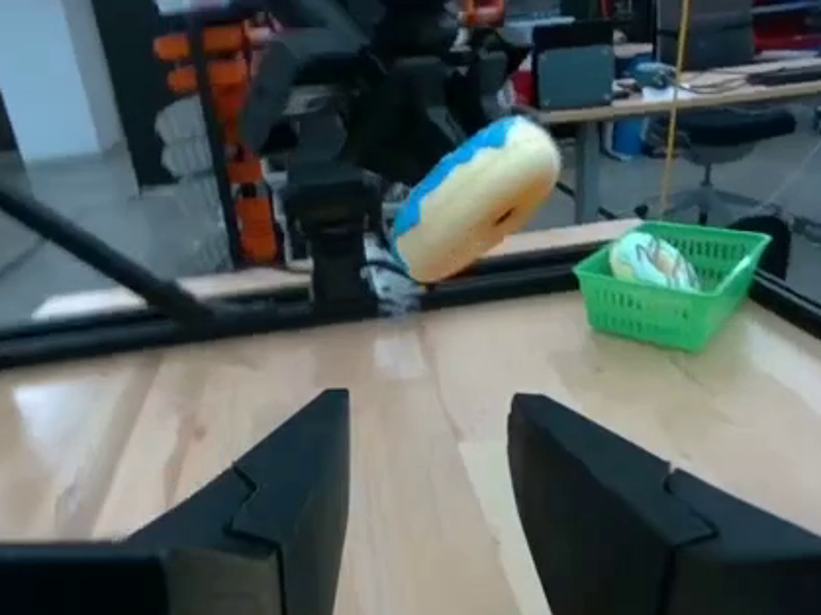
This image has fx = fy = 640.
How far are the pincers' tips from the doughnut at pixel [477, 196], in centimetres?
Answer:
I estimate 15.3 cm.
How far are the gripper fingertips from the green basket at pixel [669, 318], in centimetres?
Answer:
That's about 43.7 cm.
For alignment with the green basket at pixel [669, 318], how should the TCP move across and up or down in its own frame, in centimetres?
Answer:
Go 22.2 cm right and 12.5 cm down.
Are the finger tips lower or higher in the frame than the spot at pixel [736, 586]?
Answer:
The finger tips are higher in the frame.
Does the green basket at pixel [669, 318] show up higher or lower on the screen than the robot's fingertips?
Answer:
The green basket at pixel [669, 318] is higher in the photo.
